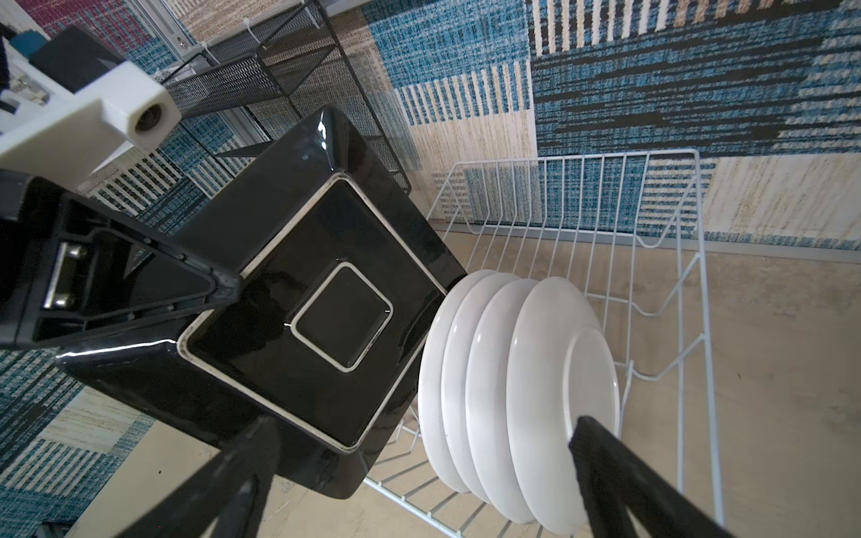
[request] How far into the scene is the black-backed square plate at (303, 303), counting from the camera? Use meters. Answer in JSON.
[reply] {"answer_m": 0.215}
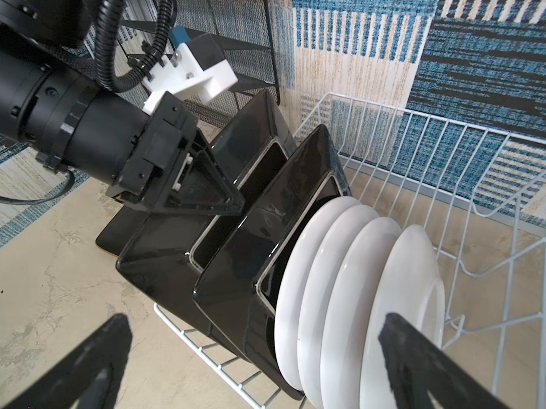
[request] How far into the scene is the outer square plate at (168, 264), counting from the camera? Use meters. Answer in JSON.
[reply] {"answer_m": 0.212}
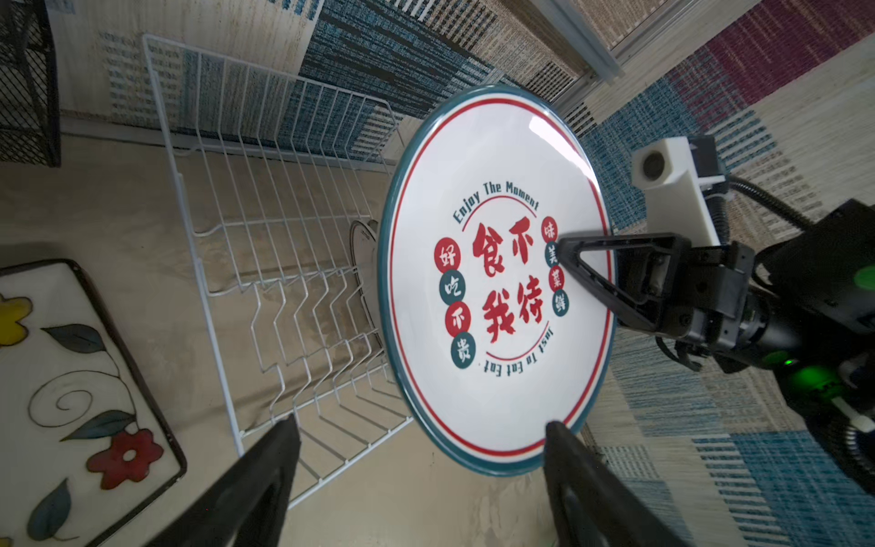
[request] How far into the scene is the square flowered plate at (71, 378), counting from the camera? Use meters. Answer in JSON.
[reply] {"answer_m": 0.243}
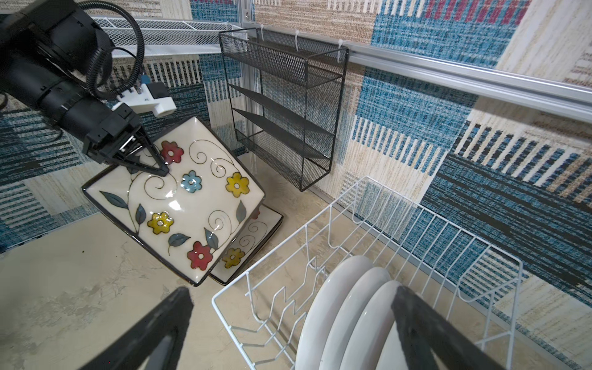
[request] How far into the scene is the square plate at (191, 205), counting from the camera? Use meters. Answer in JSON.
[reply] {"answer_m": 0.370}
